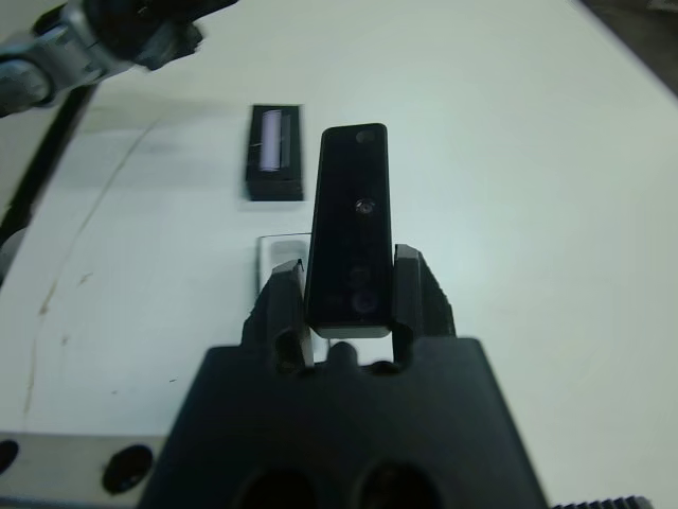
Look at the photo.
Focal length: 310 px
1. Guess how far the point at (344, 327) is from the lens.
9.8 centimeters
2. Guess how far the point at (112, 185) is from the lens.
29.2 centimeters
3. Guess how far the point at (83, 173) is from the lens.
29.6 centimeters
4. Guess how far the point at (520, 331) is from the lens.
24.9 centimeters
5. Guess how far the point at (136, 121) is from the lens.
33.7 centimeters
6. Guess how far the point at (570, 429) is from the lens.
21.5 centimeters
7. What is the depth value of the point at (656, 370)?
23.9 centimeters
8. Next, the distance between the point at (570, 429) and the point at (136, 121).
48.6 centimeters
